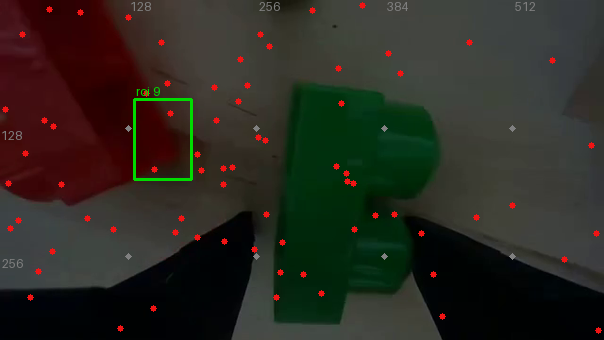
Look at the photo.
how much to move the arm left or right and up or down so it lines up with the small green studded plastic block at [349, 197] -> To point right at the small green studded plastic block at [349, 197], I need to shift 0.1 centimeters right and 2.2 centimeters up.
